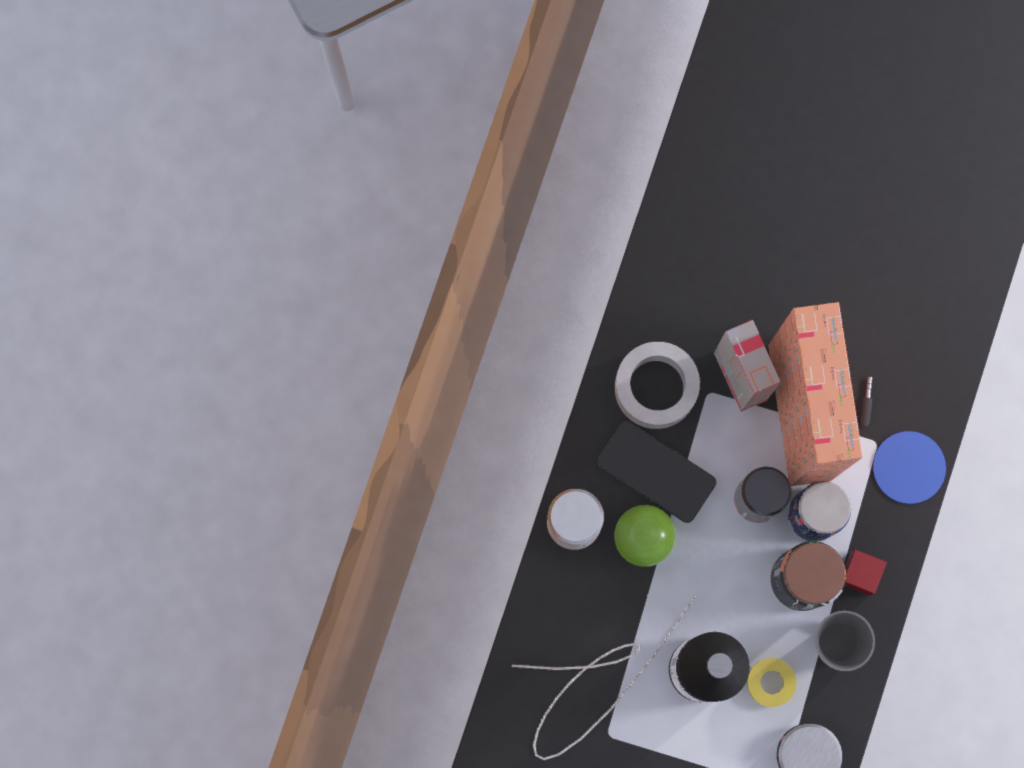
For this image, determine the depth of the spot at x=527, y=515. ~12.8 ft
what is distance between the phone at x=656, y=471 and the jar at x=808, y=576 ~0.9 ft
Please estimate how far the spot at x=768, y=109 lies from the block at x=863, y=572. ~2.2 ft
What's the depth of the phone at x=656, y=471 in this frame? ~10.4 ft
What's the camera depth reading for the jar at x=808, y=576? ~9.9 ft
Camera distance of the spot at x=918, y=466? ~10.4 ft
